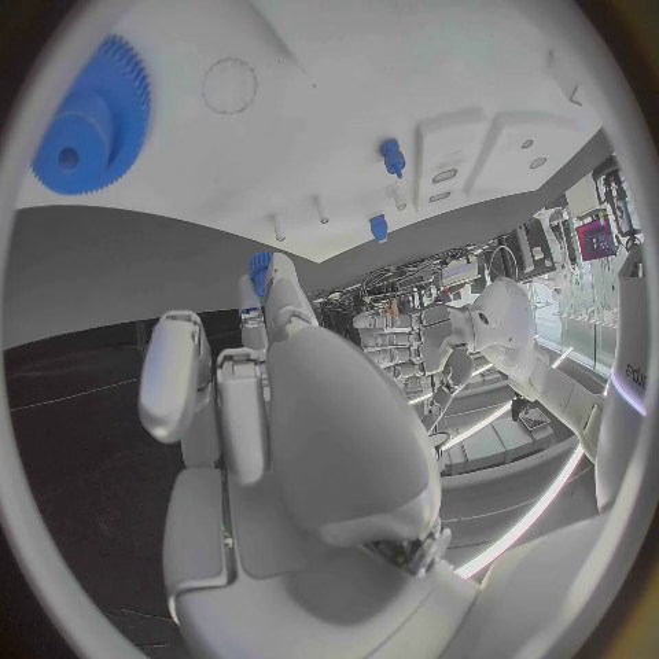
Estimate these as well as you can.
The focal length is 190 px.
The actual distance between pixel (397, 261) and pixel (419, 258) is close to 95 mm.
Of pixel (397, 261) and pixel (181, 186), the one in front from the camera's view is pixel (181, 186).
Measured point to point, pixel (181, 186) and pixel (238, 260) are 129 mm apart.
